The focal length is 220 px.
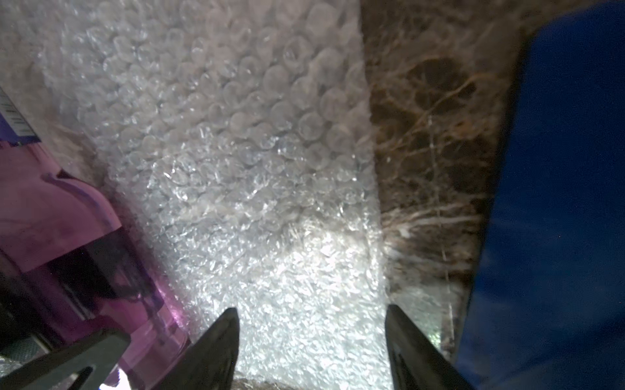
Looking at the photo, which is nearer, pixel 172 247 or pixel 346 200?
pixel 346 200

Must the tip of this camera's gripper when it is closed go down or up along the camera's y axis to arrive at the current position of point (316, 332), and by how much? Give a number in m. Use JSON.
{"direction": "down", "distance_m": 0.027}

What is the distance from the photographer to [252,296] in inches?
5.30

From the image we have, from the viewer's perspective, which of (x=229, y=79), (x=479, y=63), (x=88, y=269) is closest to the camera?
(x=479, y=63)

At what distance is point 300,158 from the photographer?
9.1cm

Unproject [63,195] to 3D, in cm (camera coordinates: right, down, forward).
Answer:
(-12.5, 0.1, 11.1)

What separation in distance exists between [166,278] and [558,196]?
8.10 inches

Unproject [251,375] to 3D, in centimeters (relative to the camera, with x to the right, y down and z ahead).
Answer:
(-4.7, 13.4, 17.3)

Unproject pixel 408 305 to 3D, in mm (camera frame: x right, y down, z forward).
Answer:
(46, 50, 104)

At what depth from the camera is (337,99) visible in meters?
0.078

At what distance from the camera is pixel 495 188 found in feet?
0.244

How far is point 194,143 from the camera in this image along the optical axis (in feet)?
0.337

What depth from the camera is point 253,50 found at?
79 millimetres

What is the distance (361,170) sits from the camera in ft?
0.280

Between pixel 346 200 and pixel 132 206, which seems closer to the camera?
pixel 346 200

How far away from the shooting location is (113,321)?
12.0cm

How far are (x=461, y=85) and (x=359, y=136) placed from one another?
3.3 centimetres

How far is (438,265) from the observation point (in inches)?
3.61

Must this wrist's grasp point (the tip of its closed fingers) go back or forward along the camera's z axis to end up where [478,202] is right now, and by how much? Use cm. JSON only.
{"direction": "back", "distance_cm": 1.7}

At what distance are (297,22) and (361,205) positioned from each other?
6.6 centimetres

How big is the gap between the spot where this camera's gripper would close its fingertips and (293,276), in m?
0.027

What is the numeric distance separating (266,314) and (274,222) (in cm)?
6.6

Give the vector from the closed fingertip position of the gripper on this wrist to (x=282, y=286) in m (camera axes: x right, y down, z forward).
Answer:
(-0.017, -0.002, 0.028)

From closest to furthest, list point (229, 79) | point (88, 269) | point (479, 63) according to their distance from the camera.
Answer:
point (479, 63) < point (229, 79) < point (88, 269)

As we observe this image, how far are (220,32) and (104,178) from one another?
0.114 metres

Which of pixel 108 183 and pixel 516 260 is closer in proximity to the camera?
pixel 516 260

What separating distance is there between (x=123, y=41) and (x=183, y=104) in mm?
34
